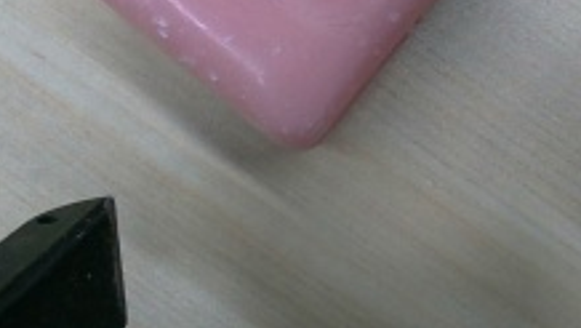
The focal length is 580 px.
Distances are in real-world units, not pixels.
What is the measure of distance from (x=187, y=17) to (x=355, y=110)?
0.043 meters

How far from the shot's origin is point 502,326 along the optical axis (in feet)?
0.400

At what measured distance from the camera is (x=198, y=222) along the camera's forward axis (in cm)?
12.4

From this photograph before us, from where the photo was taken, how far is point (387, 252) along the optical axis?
122 mm

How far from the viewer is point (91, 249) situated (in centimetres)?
8.2

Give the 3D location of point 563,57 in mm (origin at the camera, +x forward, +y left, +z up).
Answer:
(117, -57, 22)

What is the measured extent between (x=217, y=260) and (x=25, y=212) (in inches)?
1.63

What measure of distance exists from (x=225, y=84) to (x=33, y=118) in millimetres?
52

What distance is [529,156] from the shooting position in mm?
119

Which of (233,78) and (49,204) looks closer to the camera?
(233,78)

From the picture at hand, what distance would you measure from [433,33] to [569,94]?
0.031 meters

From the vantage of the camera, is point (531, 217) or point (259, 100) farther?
point (531, 217)

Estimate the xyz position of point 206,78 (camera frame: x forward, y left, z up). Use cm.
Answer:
(9.6, 1.3, 1.4)

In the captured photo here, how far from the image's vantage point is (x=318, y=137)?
97 millimetres

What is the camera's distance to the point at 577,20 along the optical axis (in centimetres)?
11.6

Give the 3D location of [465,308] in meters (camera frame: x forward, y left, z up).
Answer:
(0.122, -0.038, -0.031)

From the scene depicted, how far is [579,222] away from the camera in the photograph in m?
0.119

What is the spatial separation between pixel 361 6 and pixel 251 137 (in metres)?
0.042

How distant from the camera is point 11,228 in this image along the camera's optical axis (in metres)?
0.125

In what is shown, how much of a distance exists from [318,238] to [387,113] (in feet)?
0.099

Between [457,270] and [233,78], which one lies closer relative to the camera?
[233,78]
